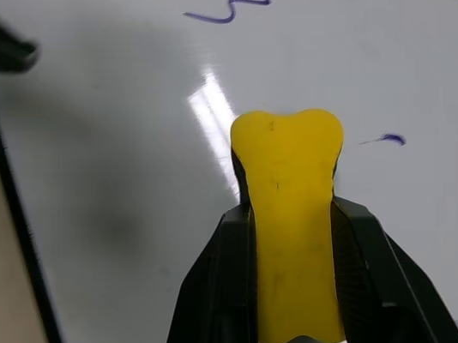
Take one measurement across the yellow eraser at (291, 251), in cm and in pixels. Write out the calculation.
Physical size ~ 6.5 cm
Edge pixels: (286, 115), (295, 337)
Apparent size = sqrt((295 - 286)**2 + (337 - 115)**2) = 222 px
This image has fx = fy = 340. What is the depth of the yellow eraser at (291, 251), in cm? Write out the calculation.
Depth = focal length * physical size / apparent size = 340 * 6.5 / 222 = 10.0 cm
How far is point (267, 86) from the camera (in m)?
0.141
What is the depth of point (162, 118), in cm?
13.3
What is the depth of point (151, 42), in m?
0.142
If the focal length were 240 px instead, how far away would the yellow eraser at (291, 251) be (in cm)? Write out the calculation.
Depth = focal length * physical size / apparent size = 240 * 6.5 / 222 = 7.0 cm
